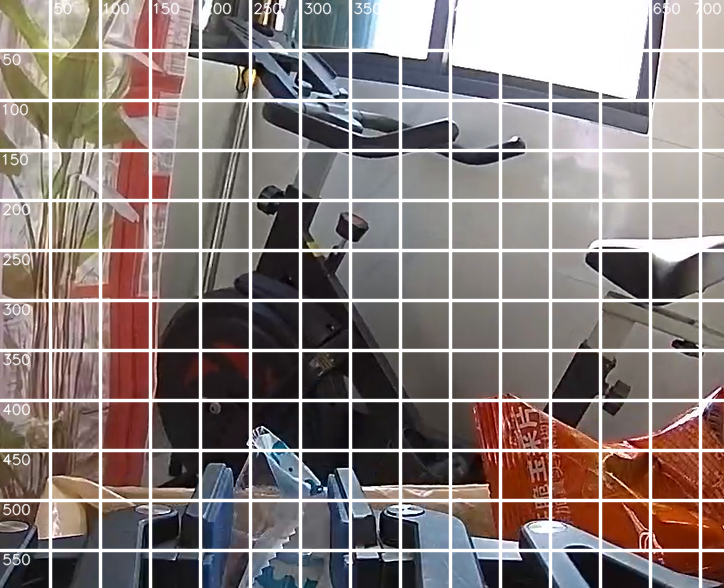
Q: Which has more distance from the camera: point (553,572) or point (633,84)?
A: point (633,84)
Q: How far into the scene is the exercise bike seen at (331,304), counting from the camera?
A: approx. 1.17 m
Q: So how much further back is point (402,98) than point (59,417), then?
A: approx. 0.47 m
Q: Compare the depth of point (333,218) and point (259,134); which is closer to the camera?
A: point (333,218)
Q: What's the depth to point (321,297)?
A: approx. 1.18 m
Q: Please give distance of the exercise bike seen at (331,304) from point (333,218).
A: approx. 0.20 m
